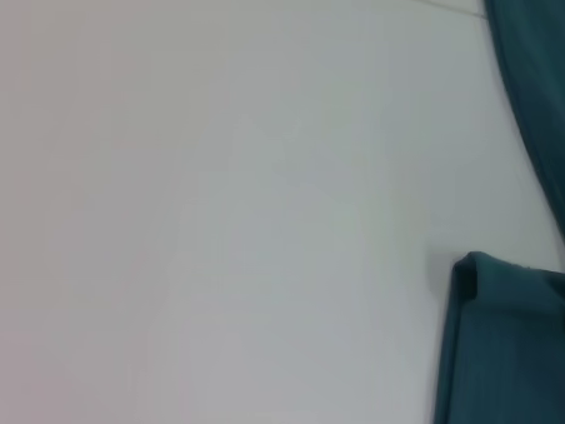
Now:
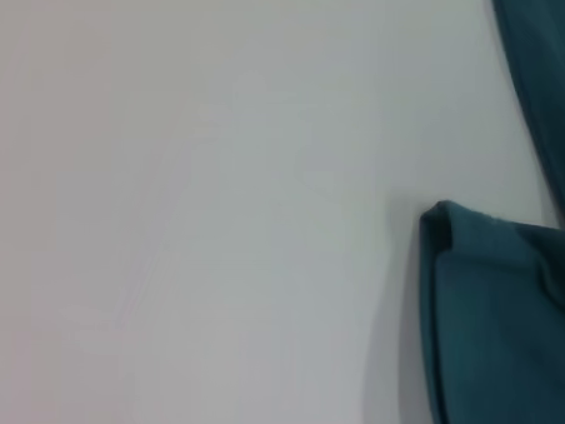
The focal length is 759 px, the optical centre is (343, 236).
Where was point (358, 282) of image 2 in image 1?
[391, 329]
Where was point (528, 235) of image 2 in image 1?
[554, 283]
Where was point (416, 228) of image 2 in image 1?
[445, 278]
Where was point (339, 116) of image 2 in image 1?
[370, 174]
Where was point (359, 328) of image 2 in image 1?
[394, 373]
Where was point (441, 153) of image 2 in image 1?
[466, 207]
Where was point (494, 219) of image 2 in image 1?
[519, 269]
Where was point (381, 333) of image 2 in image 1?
[415, 378]
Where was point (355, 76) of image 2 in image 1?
[384, 137]
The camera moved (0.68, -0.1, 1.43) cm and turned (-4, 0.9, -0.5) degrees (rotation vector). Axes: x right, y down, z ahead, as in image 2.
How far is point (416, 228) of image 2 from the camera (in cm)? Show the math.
Same point in image 1: (445, 278)
Lens distortion: small
With the camera's turn undone = (445, 278) rotated by (4, -0.9, 0.5) degrees = (433, 226)
Parallax in x = 433 − 416 = 17 px
Pixels from centre = 433 − 343 = 90 px
Depth = (focal length × move right − pixels from centre × move ahead) ÷ parallax = (759 × 0.68 − 90 × 1.43) ÷ 17 = (516.12 − 128.7) ÷ 17 = 387.42 ÷ 17 = 22.8 cm
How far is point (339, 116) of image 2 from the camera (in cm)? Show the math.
Same point in image 1: (370, 174)
Lens distortion: small
With the camera's turn undone = (370, 174) rotated by (4, -0.9, 0.5) degrees = (359, 120)
Parallax in x = 359 − 339 = 20 px
Pixels from centre = 359 − 343 = 16 px
Depth = (focal length × move right − pixels from centre × move ahead) ÷ parallax = (759 × 0.68 − 16 × 1.43) ÷ 20 = (516.12 − 22.88) ÷ 20 = 493.24 ÷ 20 = 24.7 cm
